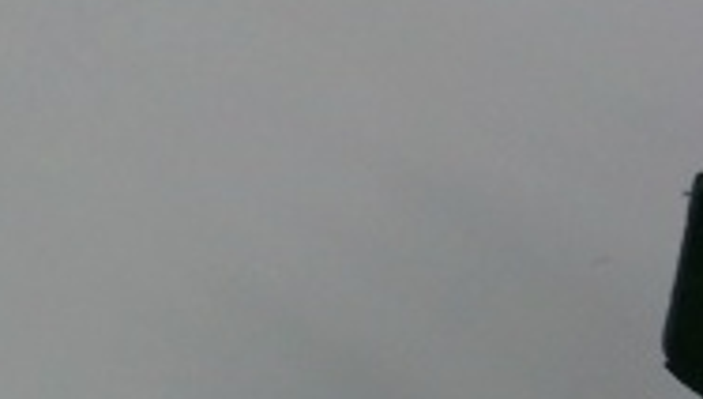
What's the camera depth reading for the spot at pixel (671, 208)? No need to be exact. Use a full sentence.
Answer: The camera depth at the spot at pixel (671, 208) is 29 cm.
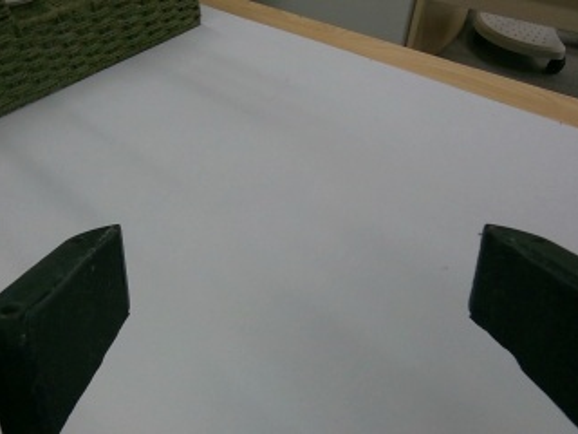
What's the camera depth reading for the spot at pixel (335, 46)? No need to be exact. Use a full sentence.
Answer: The camera depth at the spot at pixel (335, 46) is 51 cm.
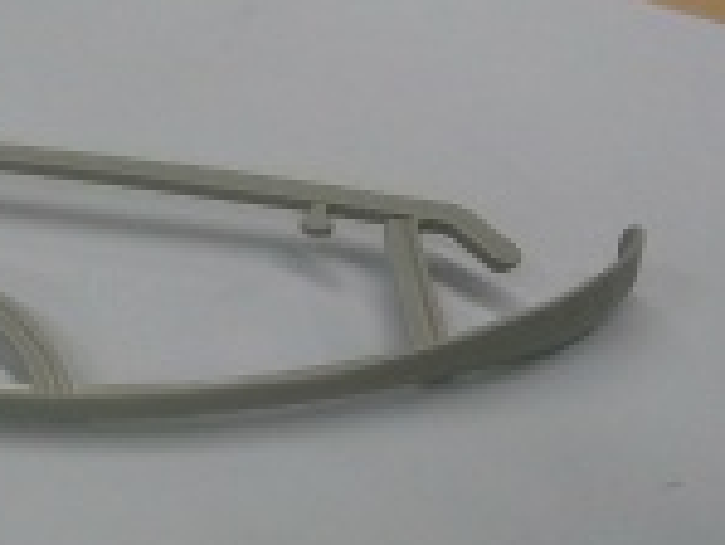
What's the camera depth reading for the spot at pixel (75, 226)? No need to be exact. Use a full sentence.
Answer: The camera depth at the spot at pixel (75, 226) is 34 cm.
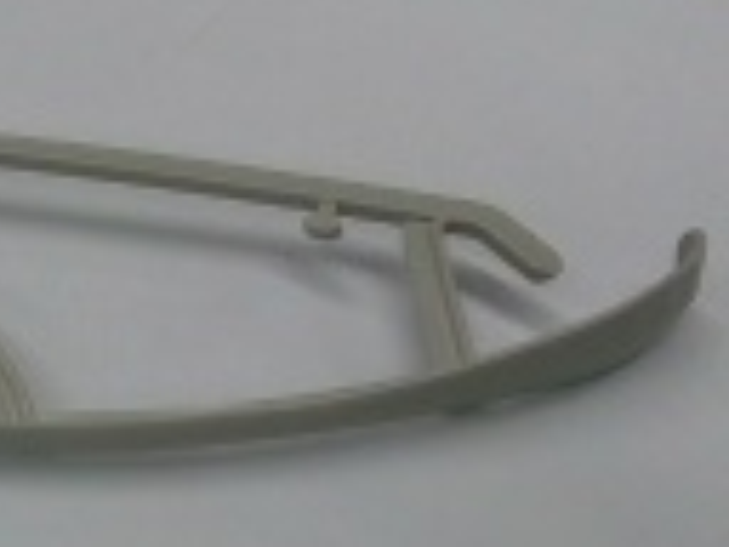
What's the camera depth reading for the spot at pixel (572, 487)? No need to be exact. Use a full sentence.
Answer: The camera depth at the spot at pixel (572, 487) is 28 cm.
